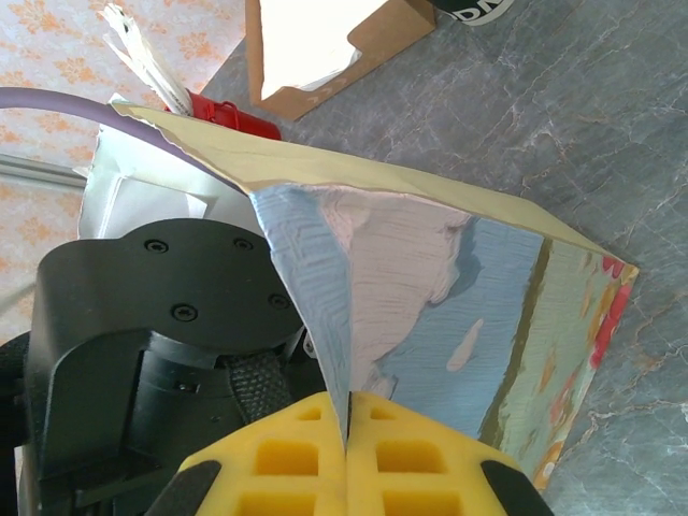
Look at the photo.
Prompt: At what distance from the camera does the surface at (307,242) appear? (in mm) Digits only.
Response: 78

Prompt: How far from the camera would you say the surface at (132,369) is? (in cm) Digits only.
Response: 9.7

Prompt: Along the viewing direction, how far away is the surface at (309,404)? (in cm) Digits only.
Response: 8.3

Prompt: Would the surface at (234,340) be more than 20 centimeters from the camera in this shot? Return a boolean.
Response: false

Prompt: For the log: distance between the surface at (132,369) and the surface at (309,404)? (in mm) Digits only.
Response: 45

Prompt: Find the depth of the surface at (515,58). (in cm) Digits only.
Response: 31.7

